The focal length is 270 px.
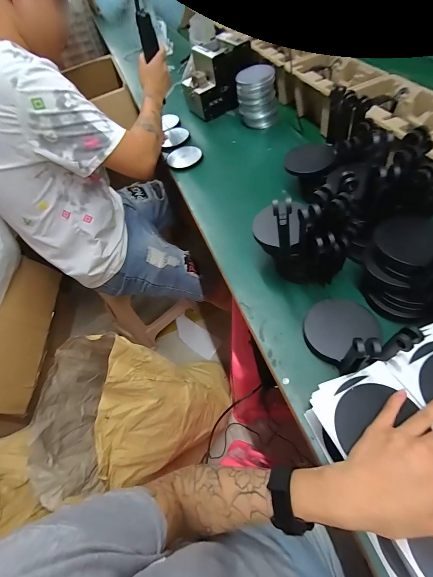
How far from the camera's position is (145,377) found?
68.9 cm

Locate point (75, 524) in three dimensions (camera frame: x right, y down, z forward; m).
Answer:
(-0.106, 0.178, 0.205)

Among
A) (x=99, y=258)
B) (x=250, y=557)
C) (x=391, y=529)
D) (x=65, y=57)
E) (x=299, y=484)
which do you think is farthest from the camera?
(x=65, y=57)

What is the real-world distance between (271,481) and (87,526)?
17.7cm

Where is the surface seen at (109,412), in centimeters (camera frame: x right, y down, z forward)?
(-25.9, 30.0, 65.7)

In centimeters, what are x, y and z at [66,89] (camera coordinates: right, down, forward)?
(-29.1, -38.8, 53.0)

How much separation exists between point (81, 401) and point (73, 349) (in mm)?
169

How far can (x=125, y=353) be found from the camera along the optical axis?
64.2cm

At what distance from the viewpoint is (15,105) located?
1.617ft

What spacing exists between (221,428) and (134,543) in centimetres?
75.4

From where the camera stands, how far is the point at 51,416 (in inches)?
25.86

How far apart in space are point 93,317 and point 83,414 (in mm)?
773

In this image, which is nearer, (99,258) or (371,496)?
(371,496)

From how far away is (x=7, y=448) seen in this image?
28.69 inches

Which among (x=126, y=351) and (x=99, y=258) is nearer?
(x=126, y=351)

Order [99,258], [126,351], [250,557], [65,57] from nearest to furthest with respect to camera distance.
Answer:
[250,557]
[126,351]
[99,258]
[65,57]

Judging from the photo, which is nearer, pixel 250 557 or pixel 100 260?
pixel 250 557

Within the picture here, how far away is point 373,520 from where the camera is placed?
23.6 cm

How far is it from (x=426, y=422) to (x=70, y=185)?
2.538 feet

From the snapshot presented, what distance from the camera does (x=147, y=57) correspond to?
0.709 meters

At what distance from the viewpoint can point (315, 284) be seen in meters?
0.473

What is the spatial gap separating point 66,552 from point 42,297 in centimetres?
113.8

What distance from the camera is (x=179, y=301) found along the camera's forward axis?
3.900 ft
